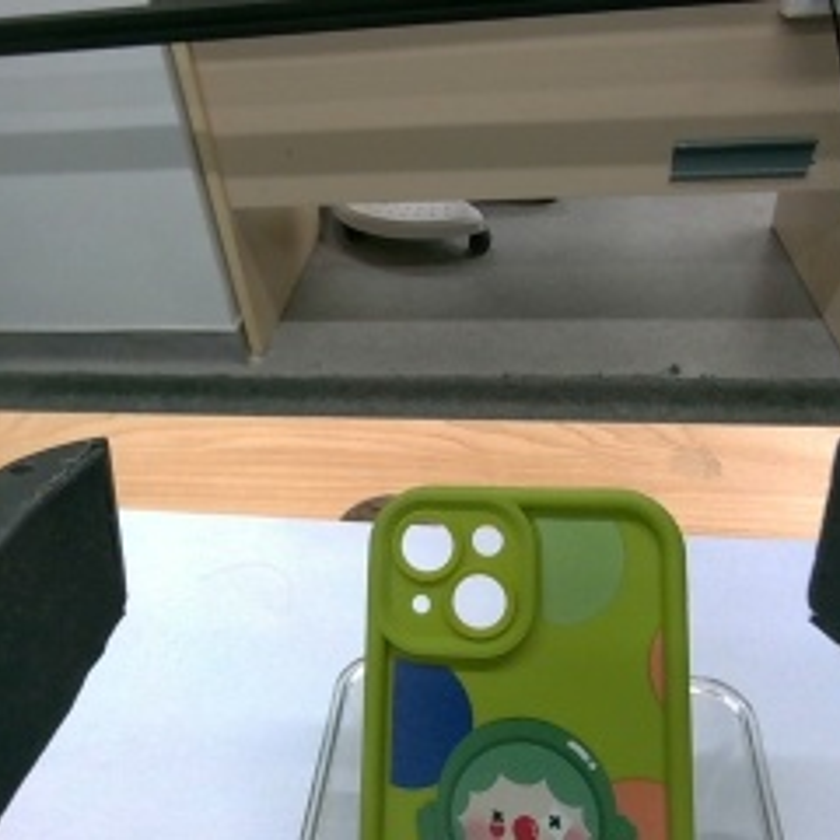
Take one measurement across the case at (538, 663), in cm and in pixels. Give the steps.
Actual size ~ 7.5 cm
Endpoints: (365, 663), (687, 663)
Size in pixels = 687 - 365 = 322 px
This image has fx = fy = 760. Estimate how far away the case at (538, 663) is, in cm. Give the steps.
Depth = focal length * actual size / size in pixels = 760 * 7.5 / 322 = 17.7 cm
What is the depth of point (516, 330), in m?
1.604
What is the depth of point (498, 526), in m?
0.185
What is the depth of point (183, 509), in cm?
38.1
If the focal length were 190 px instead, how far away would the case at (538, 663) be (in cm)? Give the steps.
Depth = focal length * actual size / size in pixels = 190 * 7.5 / 322 = 4.4 cm
